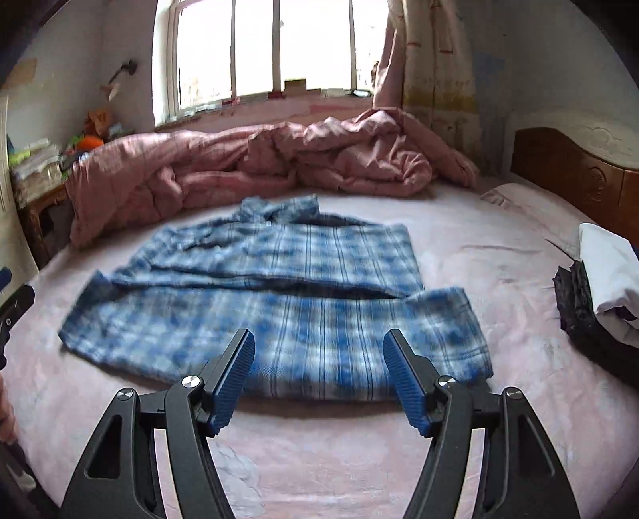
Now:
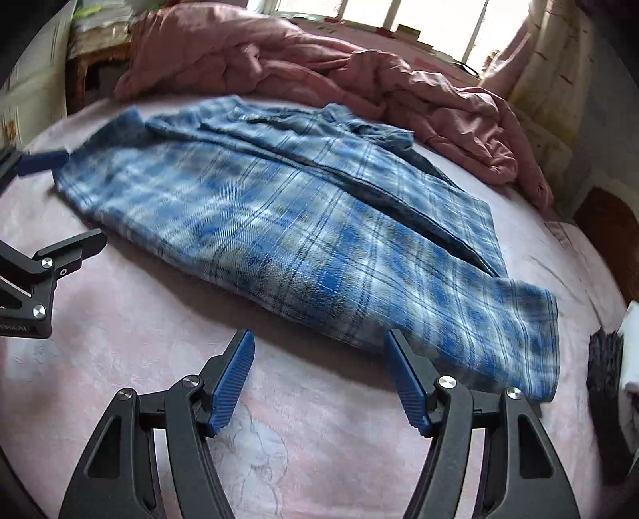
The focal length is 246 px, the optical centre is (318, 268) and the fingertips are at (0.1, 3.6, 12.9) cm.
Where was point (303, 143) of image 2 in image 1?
[226, 257]
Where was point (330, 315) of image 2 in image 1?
[257, 385]
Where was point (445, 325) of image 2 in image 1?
[342, 364]
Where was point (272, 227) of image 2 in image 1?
[213, 344]
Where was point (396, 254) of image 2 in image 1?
[303, 325]
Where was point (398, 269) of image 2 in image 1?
[302, 337]
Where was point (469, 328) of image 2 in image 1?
[371, 356]
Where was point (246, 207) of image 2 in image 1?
[198, 333]
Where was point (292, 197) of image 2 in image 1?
[222, 316]
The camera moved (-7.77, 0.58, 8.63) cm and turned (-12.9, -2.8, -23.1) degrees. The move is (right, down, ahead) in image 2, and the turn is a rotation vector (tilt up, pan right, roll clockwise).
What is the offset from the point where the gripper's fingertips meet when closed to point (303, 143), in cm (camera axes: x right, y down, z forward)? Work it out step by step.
Match in image 1: (226, 257)
Lens distortion: too large to triangulate
Estimated depth ≈ 28.4 cm
Right of the camera ≈ -1.9 cm
Down from the camera ≈ -16.0 cm
From the fingertips = (right, down, depth) − fingertips = (-1.9, -16.0, 28.4) − (0.1, 3.6, 12.9) = (-2.0, -19.6, 15.5) cm
If I closed now, would that point be between the fingertips? no
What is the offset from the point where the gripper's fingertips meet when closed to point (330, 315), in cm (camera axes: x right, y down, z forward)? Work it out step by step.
Match in image 1: (257, 385)
Lens distortion: too large to triangulate
Estimated depth ≈ 12.9 cm
Right of the camera = (x − centre x) × depth / focal length = (330 − 318) × 12.9 / 246 = 0.6 cm
Down from the camera = (y − centre y) × depth / focal length = (315 − 268) × 12.9 / 246 = 2.5 cm
From the fingertips = (right, down, depth) − fingertips = (0.6, 2.5, 12.9) − (0.1, 3.6, 12.9) = (0.5, -1.1, 0.0) cm
If I closed now, would that point be between the fingertips? maybe
